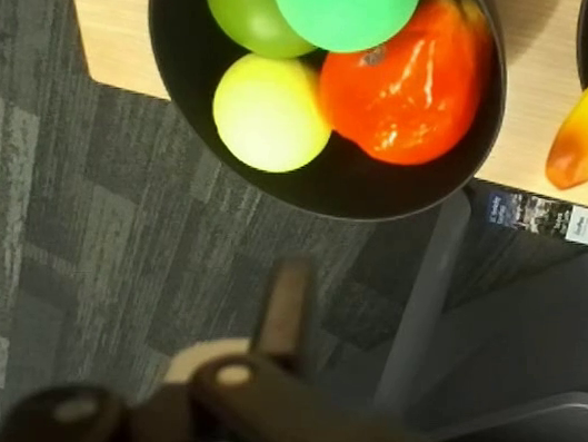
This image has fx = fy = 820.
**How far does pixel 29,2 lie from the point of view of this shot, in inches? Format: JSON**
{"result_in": 60.0}

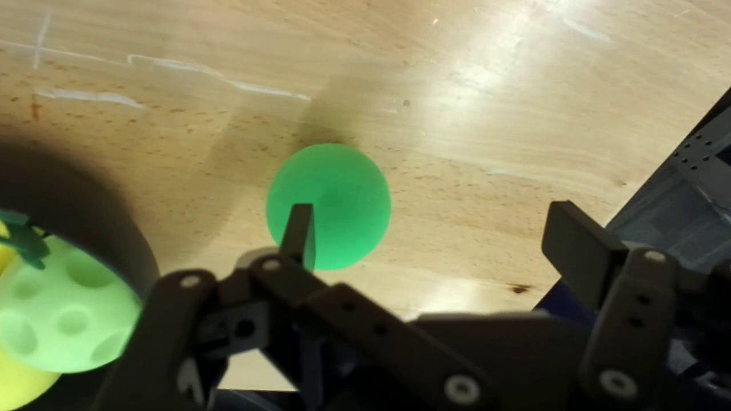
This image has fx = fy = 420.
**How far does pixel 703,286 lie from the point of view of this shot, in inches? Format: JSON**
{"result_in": 4.3}

